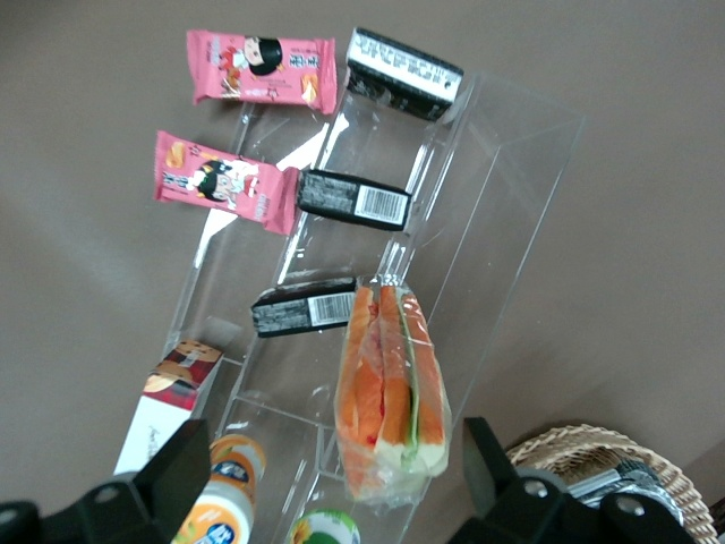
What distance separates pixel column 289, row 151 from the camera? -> Roughly 41.7 cm
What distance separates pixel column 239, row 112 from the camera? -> Roughly 41.0 cm
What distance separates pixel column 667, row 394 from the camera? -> Roughly 47.4 cm
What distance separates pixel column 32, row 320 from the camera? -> Roughly 43.2 cm
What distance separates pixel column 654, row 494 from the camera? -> Roughly 40.8 cm
